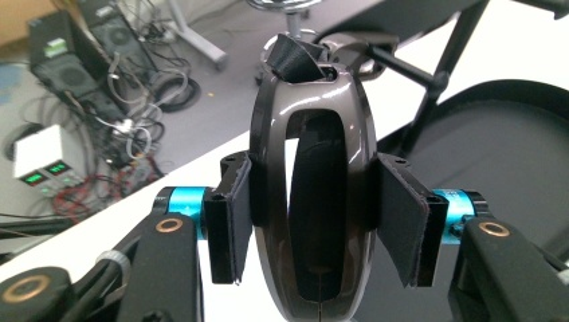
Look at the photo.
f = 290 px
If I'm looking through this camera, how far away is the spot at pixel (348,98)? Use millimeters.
83 millimeters

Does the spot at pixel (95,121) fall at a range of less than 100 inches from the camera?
yes

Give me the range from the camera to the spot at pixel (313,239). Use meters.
0.088 meters

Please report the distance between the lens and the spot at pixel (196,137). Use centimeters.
126.0 centimeters

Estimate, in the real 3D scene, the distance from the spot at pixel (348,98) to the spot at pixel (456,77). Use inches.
13.2 inches

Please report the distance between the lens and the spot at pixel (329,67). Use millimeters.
88 millimeters

